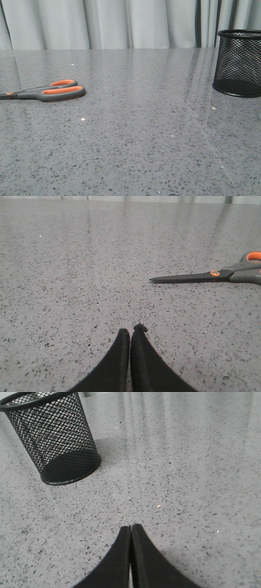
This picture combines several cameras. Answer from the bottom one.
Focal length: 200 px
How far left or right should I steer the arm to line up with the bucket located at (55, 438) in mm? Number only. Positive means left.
82
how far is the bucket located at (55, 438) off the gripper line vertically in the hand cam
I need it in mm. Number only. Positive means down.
-42
